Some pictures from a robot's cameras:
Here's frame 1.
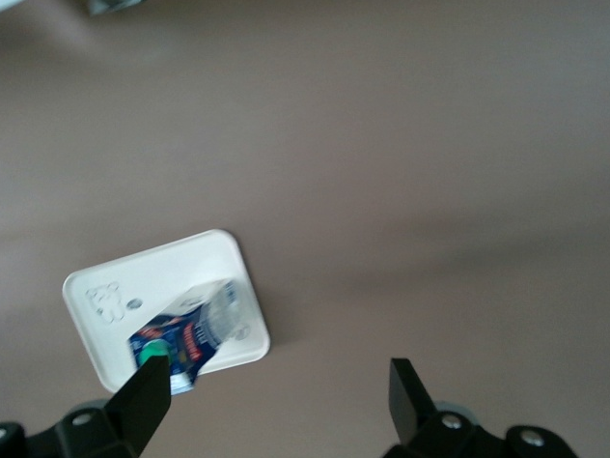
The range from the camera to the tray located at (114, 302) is 620 millimetres.
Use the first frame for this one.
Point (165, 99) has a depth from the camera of 549 millimetres.
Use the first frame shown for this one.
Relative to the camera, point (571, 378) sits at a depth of 557 millimetres.
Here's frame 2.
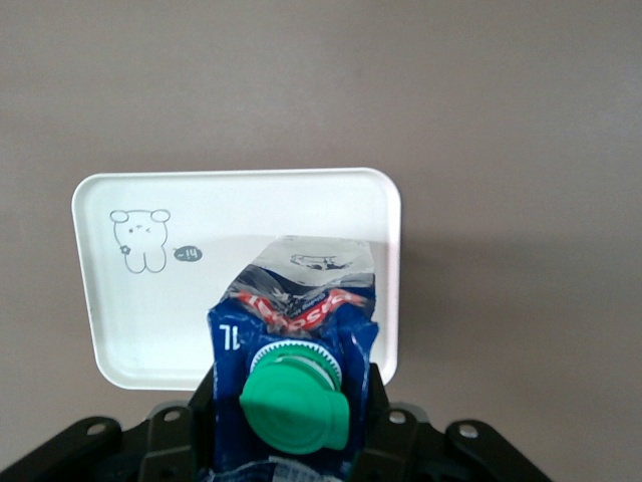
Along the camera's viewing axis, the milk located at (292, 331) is 125 millimetres out.
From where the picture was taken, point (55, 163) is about 369 millimetres away.
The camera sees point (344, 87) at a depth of 339 millimetres.
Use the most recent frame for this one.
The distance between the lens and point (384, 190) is 354 millimetres.
